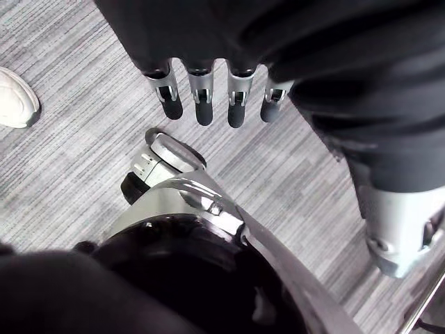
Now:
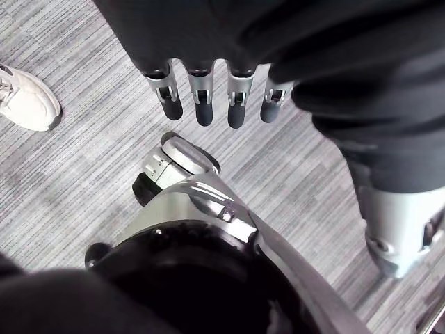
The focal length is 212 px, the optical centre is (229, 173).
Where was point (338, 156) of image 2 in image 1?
[324, 152]
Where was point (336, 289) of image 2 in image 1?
[323, 282]
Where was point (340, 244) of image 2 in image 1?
[327, 238]
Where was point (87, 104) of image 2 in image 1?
[67, 99]
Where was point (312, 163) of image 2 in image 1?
[298, 159]
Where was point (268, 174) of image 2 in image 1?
[254, 169]
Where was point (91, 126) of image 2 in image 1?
[71, 123]
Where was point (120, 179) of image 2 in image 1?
[103, 176]
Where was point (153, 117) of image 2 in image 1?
[136, 113]
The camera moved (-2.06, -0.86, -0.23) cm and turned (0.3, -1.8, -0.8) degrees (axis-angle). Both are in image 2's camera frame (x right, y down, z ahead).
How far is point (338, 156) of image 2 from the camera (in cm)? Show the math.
Same point in image 1: (324, 152)
Lens distortion: small
Without the rotation = (324, 152) rotated by (-0.3, 1.8, 0.8) degrees = (332, 154)
Shift in x = 332 - 338 = -6 px, too small to triangulate
Estimated depth ≈ 69.6 cm
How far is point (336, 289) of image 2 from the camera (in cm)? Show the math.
Same point in image 1: (323, 282)
Lens distortion: small
Without the rotation = (323, 282) rotated by (-0.3, 1.8, 0.8) degrees = (330, 286)
Shift in x = 330 - 336 = -6 px, too small to triangulate
Estimated depth ≈ 73.7 cm
